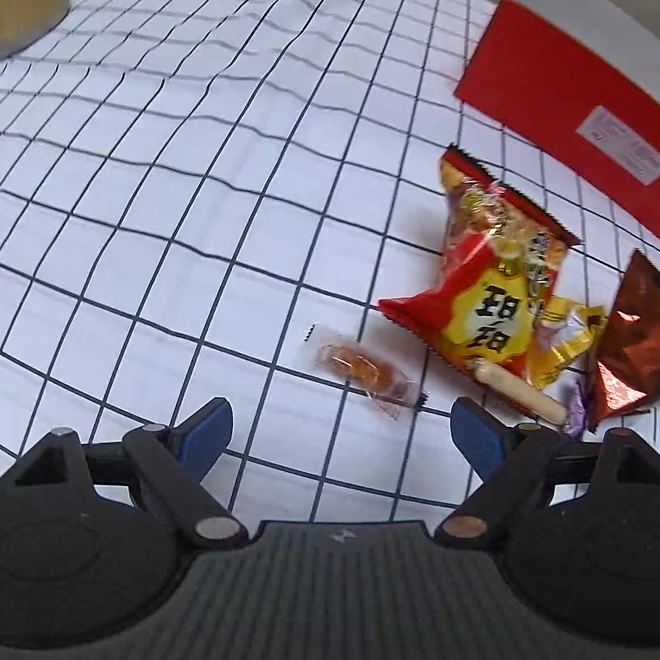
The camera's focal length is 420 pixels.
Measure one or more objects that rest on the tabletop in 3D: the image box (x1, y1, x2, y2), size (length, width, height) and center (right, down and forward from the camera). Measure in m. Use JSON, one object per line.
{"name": "red snack bag", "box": [378, 145, 580, 376], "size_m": [0.090, 0.086, 0.066], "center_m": [0.077, -0.026, 0.206]}

